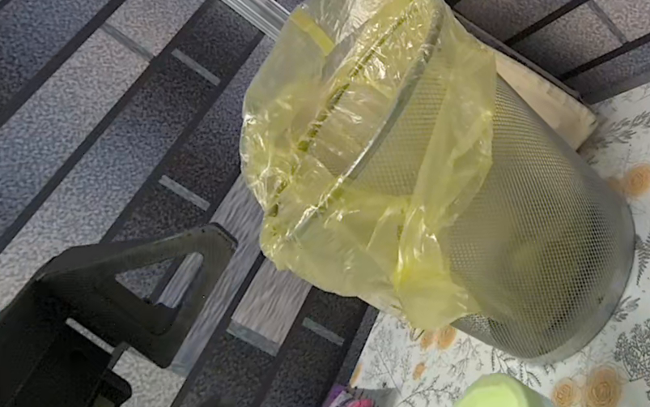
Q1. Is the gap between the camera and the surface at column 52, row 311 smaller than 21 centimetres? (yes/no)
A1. no

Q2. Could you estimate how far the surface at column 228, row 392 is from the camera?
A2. 82.9 centimetres

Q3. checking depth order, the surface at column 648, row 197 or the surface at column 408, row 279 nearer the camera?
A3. the surface at column 408, row 279

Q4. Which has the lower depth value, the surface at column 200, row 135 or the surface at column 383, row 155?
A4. the surface at column 383, row 155

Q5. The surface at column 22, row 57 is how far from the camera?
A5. 78.2 centimetres

